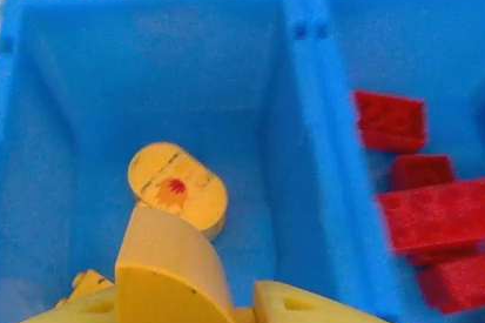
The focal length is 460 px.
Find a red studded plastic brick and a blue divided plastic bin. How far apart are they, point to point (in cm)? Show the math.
Red studded plastic brick: at (390, 121), depth ≈ 29.4 cm
Blue divided plastic bin: at (241, 72), depth ≈ 27.6 cm
Difference in the image plane ≈ 10.2 cm
Depth difference = 29.4 − 27.6 = 1.8 cm
Distance = √(difference in the image plane² + depth difference²) = √(10.2² + 1.8²) = 10.4 cm
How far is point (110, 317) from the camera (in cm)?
7.4
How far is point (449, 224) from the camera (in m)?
0.24
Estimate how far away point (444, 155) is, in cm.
28.3
